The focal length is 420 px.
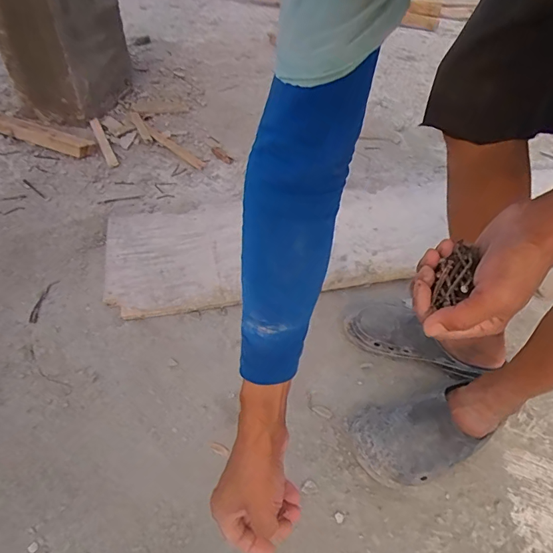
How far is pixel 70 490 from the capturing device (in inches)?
23.06

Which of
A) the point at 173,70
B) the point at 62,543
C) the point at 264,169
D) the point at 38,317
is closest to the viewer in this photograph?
the point at 264,169

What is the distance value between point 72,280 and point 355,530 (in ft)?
2.194

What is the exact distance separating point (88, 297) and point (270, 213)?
602 mm

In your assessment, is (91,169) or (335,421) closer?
(335,421)

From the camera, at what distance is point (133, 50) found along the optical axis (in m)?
1.605

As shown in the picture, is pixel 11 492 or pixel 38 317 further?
pixel 38 317

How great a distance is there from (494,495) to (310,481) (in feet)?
0.875

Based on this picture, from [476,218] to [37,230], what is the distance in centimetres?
86.5

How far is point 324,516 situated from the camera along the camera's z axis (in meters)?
0.576

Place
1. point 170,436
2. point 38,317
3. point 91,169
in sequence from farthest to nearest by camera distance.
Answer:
point 91,169 > point 38,317 > point 170,436

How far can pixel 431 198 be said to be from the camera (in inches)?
40.78

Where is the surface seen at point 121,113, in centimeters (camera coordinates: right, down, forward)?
(-47.7, -50.1, 129.3)

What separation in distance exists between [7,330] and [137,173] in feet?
1.715

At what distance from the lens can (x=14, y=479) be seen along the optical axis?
23.23 inches

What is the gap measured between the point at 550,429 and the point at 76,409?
0.758 metres

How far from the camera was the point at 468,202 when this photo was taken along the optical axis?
0.525m

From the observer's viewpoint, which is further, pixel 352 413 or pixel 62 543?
pixel 352 413

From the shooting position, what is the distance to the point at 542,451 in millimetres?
651

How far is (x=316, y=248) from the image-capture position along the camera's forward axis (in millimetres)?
359

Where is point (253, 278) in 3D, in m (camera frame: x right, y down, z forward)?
(-0.019, 0.002, 0.354)

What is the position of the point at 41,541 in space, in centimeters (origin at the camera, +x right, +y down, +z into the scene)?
(-30.6, 34.5, 54.6)

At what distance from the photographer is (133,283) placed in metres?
0.816
